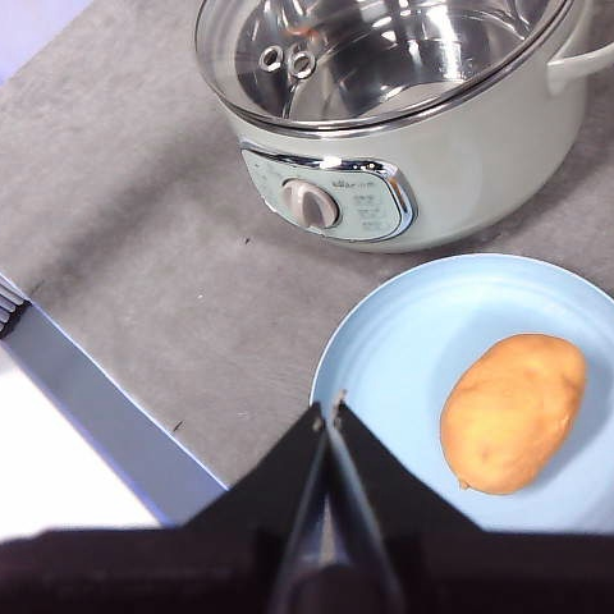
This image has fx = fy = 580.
Input: Measure the orange-brown oval potato for me, longest side.
Output: 0.092 m
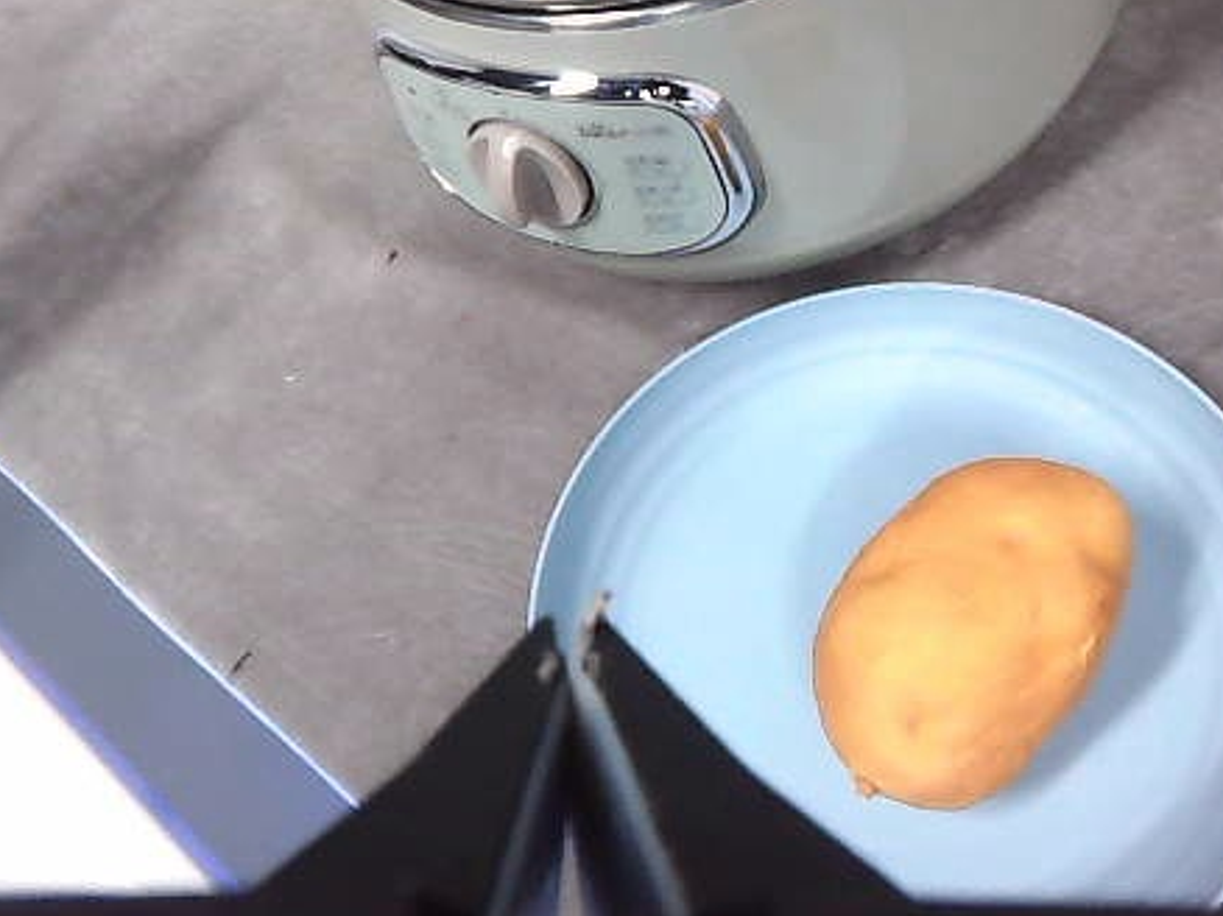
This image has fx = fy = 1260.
Input: Measure the potato for me, longest side.
Output: 0.091 m
